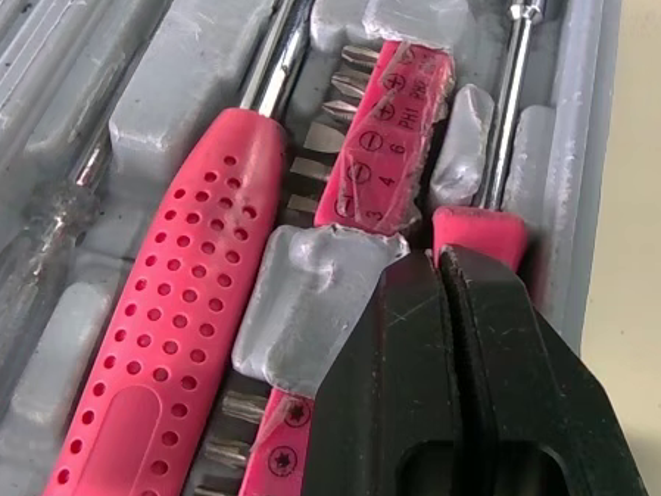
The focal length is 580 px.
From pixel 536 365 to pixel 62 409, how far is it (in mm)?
80

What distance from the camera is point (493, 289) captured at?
0.077 metres

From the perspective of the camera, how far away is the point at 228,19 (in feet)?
0.408

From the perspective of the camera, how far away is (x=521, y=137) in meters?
0.118

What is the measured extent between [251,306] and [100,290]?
0.029 metres

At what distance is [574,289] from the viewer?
10.7cm

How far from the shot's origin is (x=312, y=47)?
0.129m

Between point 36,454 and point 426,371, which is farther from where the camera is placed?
point 36,454

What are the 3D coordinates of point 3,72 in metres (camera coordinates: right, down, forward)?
(-0.062, -0.033, 0.113)

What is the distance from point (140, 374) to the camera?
98mm

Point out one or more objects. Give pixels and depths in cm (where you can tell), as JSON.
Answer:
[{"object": "clear screwdriver", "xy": [31, 270]}, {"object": "pink-handled nut driver", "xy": [515, 77], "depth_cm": 12.5}, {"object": "hammer", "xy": [193, 314], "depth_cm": 10.1}]

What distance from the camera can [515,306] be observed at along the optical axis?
71 mm

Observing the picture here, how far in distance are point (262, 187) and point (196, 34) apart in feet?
0.127

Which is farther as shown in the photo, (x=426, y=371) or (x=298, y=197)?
(x=298, y=197)

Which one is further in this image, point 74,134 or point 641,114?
point 641,114

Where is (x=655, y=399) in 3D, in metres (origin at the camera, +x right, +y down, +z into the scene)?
(0.069, 0.032, 0.118)

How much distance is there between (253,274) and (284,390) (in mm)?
22

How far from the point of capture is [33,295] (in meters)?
0.110
